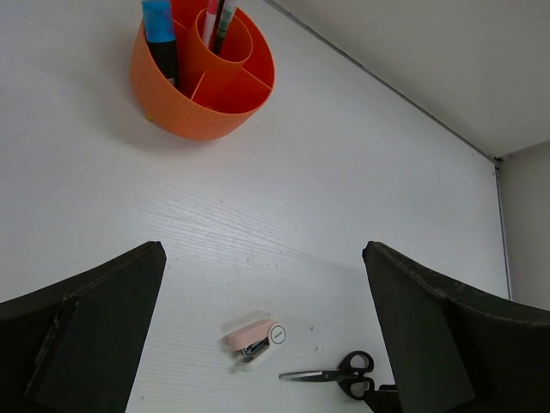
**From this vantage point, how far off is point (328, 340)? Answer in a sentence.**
The camera is 46.2 centimeters from point (328, 340).

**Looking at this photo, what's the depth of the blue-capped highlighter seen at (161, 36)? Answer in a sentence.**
The camera is 30.8 centimeters from the blue-capped highlighter seen at (161, 36).

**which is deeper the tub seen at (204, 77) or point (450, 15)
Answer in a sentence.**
I think point (450, 15).

